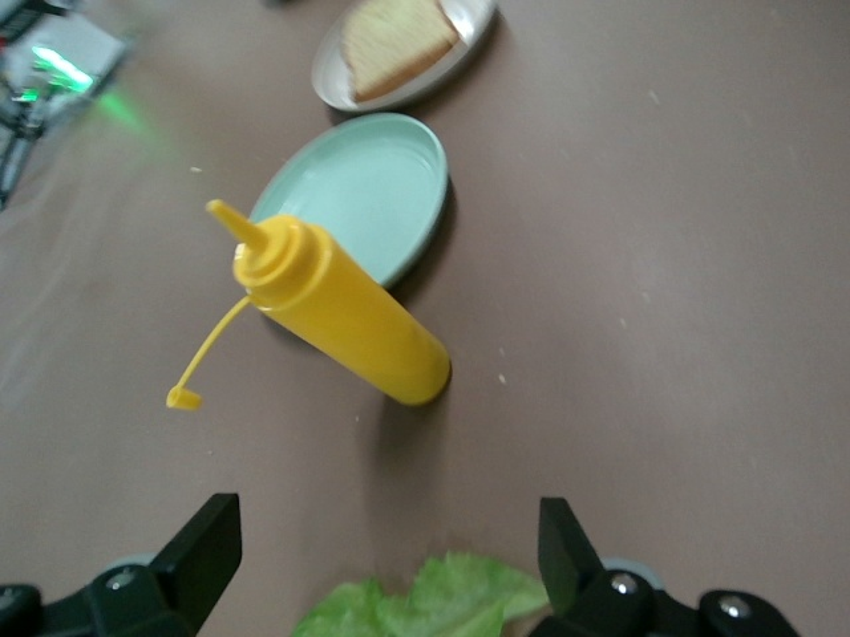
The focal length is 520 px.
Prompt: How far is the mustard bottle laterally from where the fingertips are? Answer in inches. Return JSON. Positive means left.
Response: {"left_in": 1.8}

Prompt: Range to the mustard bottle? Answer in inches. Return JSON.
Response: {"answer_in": 8.6}

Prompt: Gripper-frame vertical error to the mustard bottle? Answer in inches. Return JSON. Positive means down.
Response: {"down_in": -2.8}

